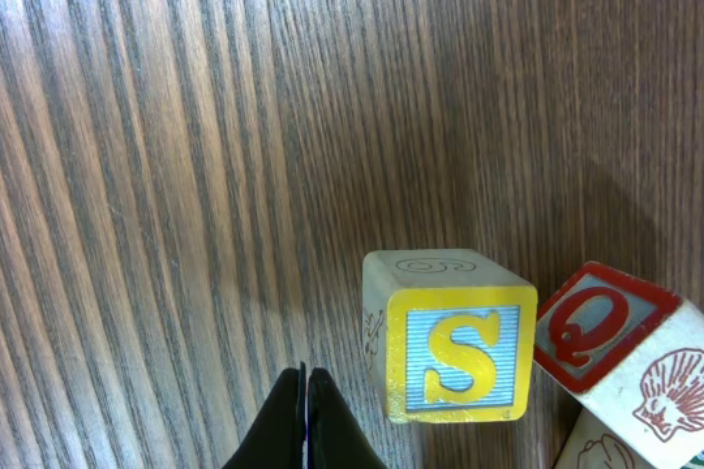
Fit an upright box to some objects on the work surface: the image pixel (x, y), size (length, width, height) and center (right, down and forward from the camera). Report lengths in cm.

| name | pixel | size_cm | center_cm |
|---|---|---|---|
| yellow letter block | [447, 335] | [3.1, 3.1, 3.0] | [1.8, 2.0, 10.0] |

